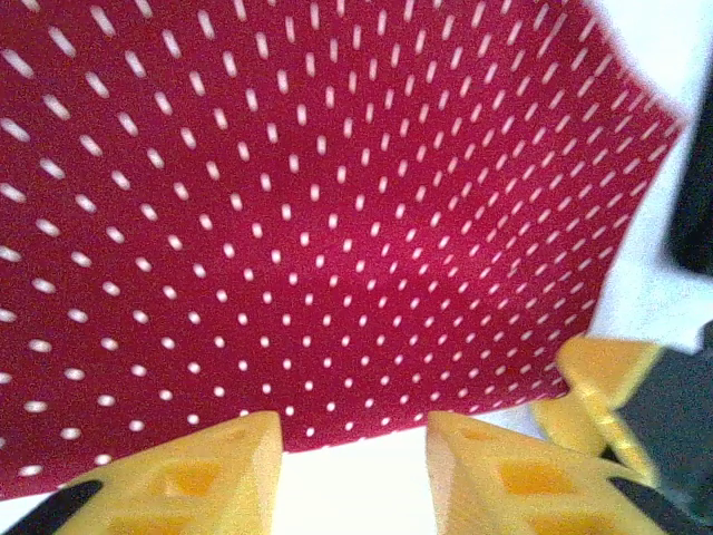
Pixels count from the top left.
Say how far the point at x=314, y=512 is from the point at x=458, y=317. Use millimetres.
120 millimetres.
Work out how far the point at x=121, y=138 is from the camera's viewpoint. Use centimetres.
13 centimetres.
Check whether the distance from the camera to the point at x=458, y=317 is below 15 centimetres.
No.
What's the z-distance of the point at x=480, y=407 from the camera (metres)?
0.24 metres.
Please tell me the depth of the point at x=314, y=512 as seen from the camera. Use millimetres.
215 millimetres.
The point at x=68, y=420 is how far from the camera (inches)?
6 inches.
